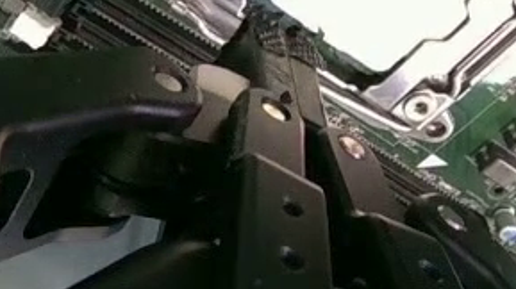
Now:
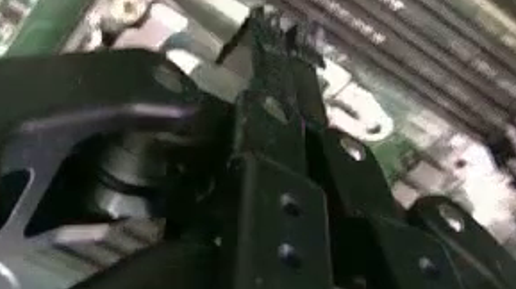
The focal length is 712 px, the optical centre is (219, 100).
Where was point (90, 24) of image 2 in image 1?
out of view
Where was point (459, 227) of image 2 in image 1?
on the gripper
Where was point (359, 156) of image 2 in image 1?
on the gripper
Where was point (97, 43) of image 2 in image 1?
out of view
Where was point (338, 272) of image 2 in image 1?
on the gripper
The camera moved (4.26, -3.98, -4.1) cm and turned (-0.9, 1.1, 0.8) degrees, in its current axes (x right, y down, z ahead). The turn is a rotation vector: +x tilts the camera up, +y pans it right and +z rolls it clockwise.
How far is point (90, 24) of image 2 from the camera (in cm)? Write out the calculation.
Same point in image 1: out of view, so can't triangulate
Estimated depth ≈ 18.7 cm
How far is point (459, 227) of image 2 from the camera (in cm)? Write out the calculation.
Same point in image 1: it moves with the camera, so can't triangulate
Estimated depth ≈ 11.6 cm
